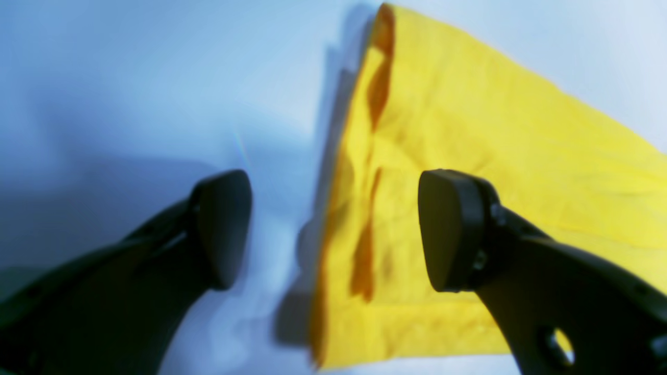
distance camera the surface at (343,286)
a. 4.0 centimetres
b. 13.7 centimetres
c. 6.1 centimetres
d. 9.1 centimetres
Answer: b
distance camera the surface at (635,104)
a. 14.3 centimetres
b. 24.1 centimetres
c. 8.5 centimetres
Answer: b
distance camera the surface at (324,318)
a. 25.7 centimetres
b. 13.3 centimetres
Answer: b
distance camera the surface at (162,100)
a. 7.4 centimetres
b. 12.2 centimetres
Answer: b
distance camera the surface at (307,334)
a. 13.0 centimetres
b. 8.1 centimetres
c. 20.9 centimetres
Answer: a
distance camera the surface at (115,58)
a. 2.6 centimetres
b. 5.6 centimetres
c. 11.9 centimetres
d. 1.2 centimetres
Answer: c
